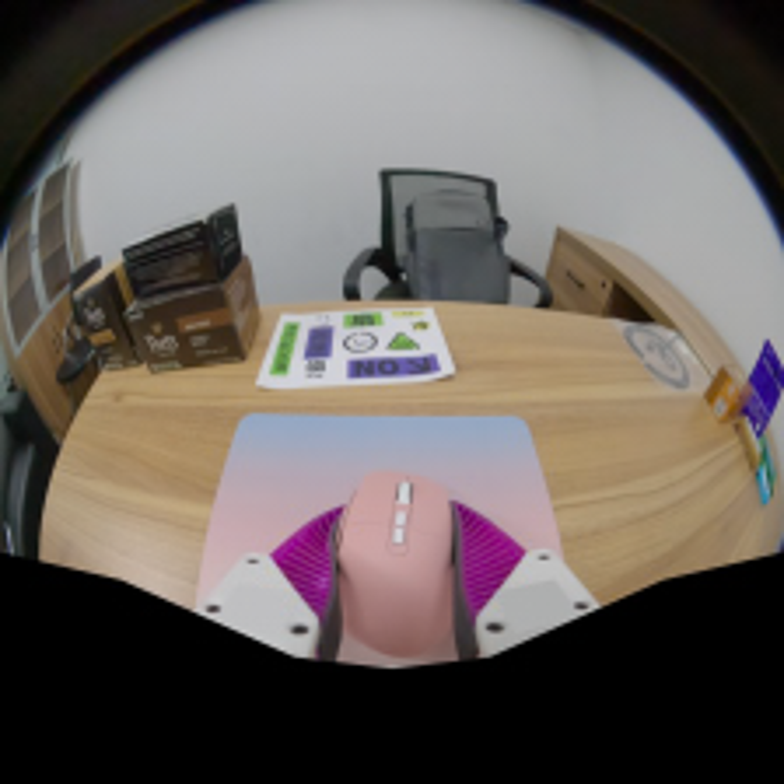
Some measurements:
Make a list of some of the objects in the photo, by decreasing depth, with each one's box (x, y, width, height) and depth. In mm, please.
1. wooden drawer cabinet: [546, 242, 66, 73]; 915 mm
2. black mesh office chair: [343, 168, 210, 140]; 867 mm
3. sticker sheet: [256, 308, 199, 80]; 344 mm
4. purple card: [346, 354, 95, 24]; 319 mm
5. brown cardboard box: [126, 256, 133, 115]; 278 mm
6. black box: [122, 206, 120, 92]; 230 mm
7. blue pink mouse pad: [196, 413, 368, 189]; 223 mm

